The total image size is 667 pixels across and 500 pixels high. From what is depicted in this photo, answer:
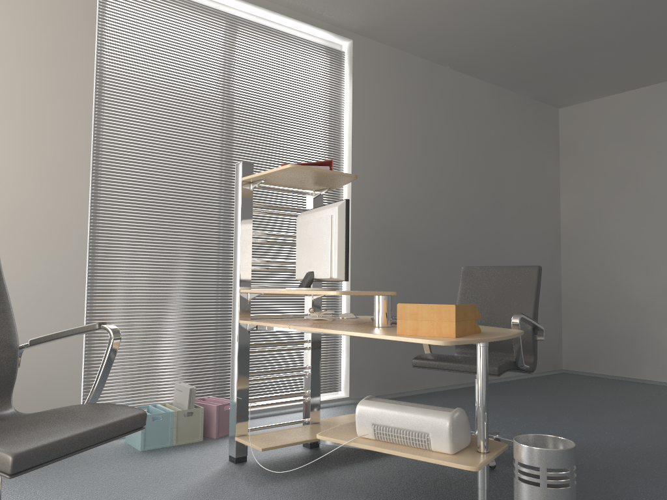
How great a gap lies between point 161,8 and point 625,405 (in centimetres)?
451

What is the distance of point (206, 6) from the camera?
3.99 m

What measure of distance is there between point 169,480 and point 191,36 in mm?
2803

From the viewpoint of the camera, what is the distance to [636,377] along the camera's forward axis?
19.1ft

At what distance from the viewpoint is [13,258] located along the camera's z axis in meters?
3.13

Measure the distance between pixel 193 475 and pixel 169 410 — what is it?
637 millimetres

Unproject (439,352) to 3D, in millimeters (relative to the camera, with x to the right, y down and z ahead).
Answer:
(952, 923, 5196)

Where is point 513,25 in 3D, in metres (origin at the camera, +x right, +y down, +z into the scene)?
(1.42, -1.77, 4.55)

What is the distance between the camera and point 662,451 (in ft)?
10.7

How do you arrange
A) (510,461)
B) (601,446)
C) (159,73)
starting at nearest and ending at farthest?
(510,461) → (601,446) → (159,73)

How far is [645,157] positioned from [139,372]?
5.20 meters

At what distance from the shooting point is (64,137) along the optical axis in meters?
3.31

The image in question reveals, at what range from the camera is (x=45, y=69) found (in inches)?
129

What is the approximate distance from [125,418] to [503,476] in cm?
194

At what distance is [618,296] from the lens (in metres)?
6.00

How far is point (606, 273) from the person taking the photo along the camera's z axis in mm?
6109

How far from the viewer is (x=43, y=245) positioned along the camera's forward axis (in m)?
3.22

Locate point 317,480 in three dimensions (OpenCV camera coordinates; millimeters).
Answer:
(-75, 1082, 2715)

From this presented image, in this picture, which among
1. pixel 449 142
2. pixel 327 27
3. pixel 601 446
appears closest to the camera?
pixel 601 446

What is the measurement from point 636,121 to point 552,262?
1684 millimetres

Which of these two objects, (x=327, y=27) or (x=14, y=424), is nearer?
(x=14, y=424)

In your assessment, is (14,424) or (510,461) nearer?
(14,424)
